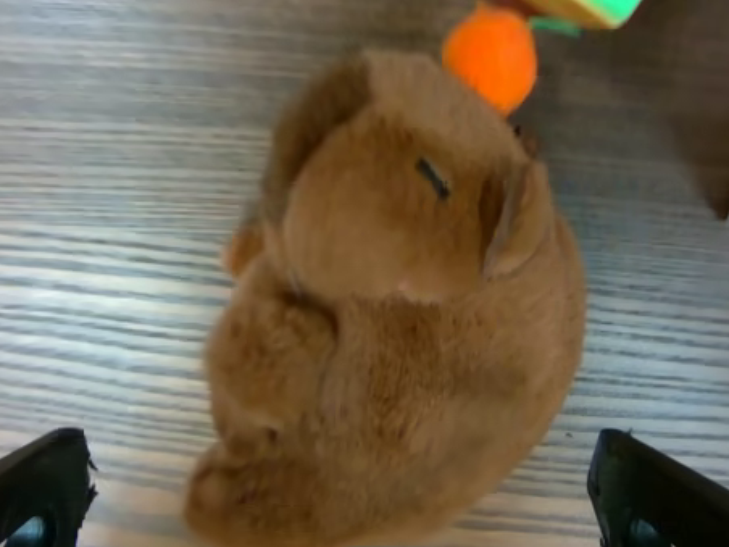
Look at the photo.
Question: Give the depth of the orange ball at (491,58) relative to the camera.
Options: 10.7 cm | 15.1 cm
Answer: 10.7 cm

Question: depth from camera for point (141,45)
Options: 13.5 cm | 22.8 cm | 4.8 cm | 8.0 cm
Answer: 13.5 cm

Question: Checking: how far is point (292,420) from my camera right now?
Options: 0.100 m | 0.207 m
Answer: 0.100 m

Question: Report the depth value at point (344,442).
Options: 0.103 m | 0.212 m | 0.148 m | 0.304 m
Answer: 0.103 m

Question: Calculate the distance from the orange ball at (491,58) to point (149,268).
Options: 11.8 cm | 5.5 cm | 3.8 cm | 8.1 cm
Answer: 11.8 cm

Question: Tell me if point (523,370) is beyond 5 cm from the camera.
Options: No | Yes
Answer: Yes

